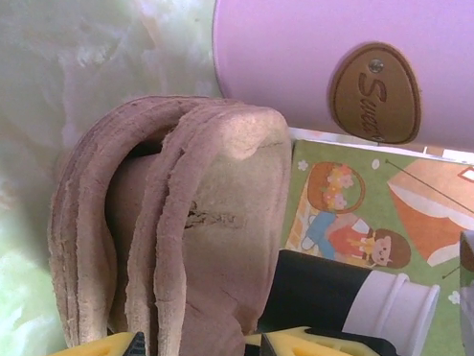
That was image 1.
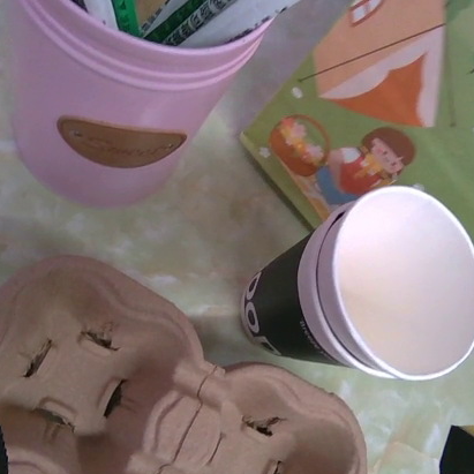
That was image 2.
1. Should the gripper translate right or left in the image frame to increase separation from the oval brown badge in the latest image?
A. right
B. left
A. right
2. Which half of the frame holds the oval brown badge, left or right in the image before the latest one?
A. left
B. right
B. right
